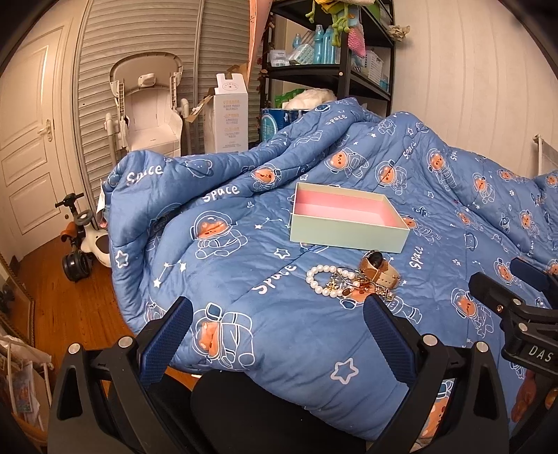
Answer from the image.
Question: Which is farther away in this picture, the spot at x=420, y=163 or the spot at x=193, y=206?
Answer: spot at x=420, y=163

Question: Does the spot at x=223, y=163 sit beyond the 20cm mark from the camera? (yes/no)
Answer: yes

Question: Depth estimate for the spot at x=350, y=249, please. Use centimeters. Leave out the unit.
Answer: 33.4

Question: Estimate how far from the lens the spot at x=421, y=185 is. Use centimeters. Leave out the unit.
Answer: 51.4

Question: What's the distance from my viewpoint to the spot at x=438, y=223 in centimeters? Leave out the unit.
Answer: 43.2

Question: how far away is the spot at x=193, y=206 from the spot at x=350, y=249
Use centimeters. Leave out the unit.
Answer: 28.6

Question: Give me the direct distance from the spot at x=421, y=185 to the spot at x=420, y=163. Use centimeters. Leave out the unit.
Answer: 6.7

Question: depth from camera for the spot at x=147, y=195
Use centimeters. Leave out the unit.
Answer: 29.8

